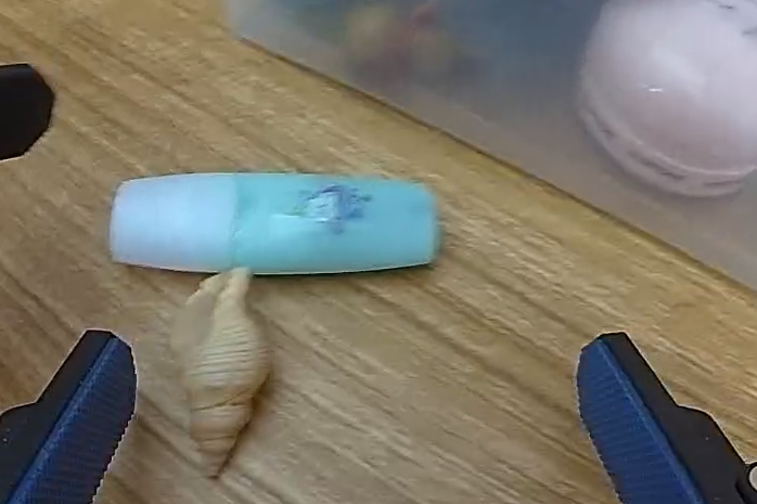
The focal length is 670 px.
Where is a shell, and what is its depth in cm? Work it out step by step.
Pixel: (221, 352)
Endpoints: (206, 279), (238, 436)
Apparent span = √((238 - 206)² + (436 - 279)²) = 160 px
Real span ≈ 3.2 cm
Distance = focal length · real span / apparent span = 670 · 3.2 / 160 = 13.4 cm
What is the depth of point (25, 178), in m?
0.16
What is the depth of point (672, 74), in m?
0.12
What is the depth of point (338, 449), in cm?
12.7
